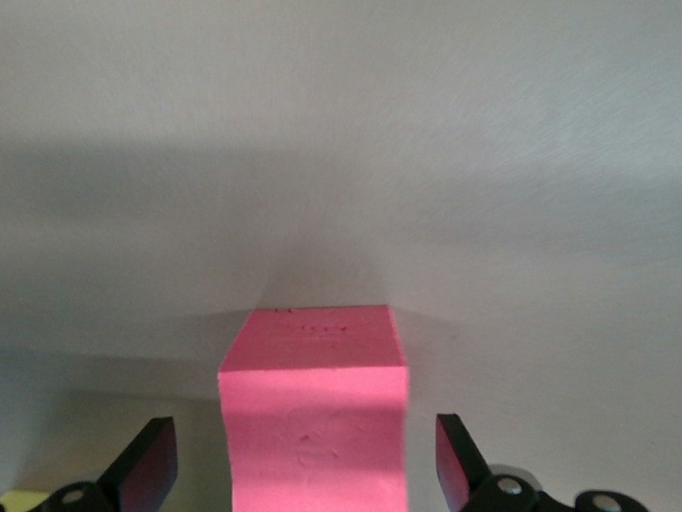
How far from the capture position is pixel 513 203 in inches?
7.16

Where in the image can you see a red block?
(314, 415)

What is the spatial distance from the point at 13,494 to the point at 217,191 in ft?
0.63

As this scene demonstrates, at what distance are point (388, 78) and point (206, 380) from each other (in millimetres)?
154

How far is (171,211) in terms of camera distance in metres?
0.19

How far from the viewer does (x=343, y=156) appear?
180mm

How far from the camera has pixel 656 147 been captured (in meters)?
0.17

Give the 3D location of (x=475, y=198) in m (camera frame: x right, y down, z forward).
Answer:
(0.055, -0.023, 0.182)

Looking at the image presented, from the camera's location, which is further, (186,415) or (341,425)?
(186,415)

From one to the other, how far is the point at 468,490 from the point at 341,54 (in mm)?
154

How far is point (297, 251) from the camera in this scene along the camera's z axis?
0.622ft

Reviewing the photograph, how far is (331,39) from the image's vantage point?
0.17m

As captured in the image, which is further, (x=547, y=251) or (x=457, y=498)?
(x=547, y=251)

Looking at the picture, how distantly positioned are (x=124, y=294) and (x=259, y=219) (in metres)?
0.07

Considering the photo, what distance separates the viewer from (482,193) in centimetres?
18.1

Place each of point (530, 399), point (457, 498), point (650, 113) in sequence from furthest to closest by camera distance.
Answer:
point (530, 399) > point (650, 113) > point (457, 498)

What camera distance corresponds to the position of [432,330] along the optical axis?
19.5 centimetres

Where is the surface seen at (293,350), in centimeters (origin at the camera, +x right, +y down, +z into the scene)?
(-1.6, 3.2, 14.9)
